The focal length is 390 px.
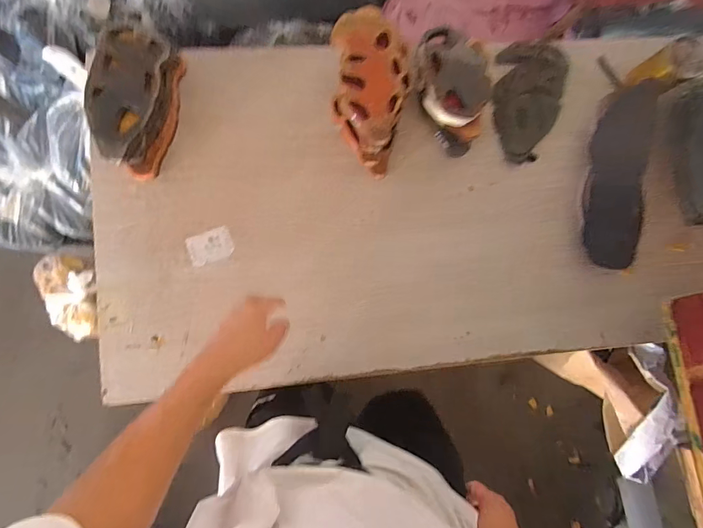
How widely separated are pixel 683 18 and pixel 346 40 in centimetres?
134.1

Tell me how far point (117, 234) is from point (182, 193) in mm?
121

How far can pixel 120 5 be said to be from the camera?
118.3cm

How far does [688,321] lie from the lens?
0.614 m

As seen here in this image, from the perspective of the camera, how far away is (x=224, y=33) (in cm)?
122.8

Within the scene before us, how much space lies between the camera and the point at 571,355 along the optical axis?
1.262 m

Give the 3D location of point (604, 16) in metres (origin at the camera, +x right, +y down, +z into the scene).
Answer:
(0.833, -0.813, 1.282)

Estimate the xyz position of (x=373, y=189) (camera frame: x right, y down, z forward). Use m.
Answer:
(0.040, -0.133, 0.699)

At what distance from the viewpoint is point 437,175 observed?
2.334ft

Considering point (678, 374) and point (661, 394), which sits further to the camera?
point (661, 394)

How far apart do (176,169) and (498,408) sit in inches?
56.24

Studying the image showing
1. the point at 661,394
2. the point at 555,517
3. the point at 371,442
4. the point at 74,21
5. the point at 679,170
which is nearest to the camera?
the point at 371,442

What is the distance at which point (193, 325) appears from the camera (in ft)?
2.084

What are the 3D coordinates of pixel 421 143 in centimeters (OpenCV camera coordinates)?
(12.5, -21.5, 69.9)

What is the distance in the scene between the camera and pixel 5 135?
3.117 feet

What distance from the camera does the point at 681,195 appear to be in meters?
0.743

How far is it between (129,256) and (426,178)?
52.4 centimetres

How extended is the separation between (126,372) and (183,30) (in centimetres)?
110.0

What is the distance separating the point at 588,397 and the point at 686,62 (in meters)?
1.192

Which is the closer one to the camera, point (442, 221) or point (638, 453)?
point (442, 221)

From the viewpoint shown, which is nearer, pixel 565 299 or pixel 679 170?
pixel 565 299

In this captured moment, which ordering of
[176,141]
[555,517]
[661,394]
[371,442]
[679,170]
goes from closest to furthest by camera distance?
[371,442], [176,141], [679,170], [661,394], [555,517]

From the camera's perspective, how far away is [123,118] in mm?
584
